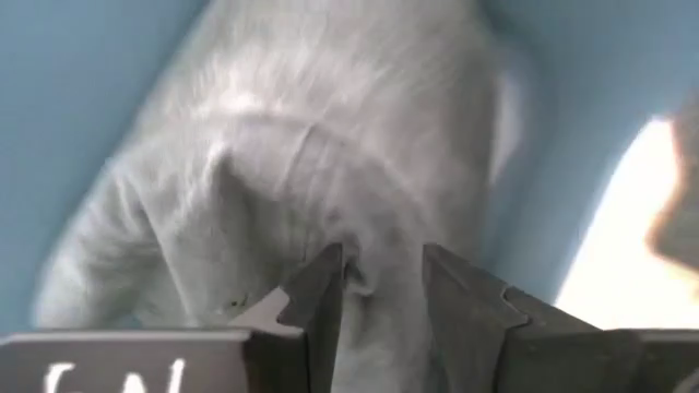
Question: Estimate depth: the grey hat @ (327, 164).
Answer: Around 12.4 centimetres

Question: Estimate how far pixel (190, 175) lies from the grey hat @ (327, 164) in the physical scene.
Answer: Around 5.0 centimetres

Question: Length of the straight line joining pixel (348, 192) and pixel (346, 209)?
Answer: Around 0.6 centimetres

Question: Need depth of pixel (190, 175) from the camera.
Answer: Around 12.8 centimetres

Question: Please estimate how far pixel (400, 338) lies from pixel (415, 159).
Answer: Around 6.4 centimetres

Question: distance from pixel (398, 257) to pixel (118, 230)?
Answer: Around 11.6 centimetres

Question: How far is pixel (346, 209) from me, looking through this camera?
Answer: Around 12.3 centimetres

Question: So how far away from us is pixel (348, 192) in this picture?
Answer: Around 12.3 centimetres

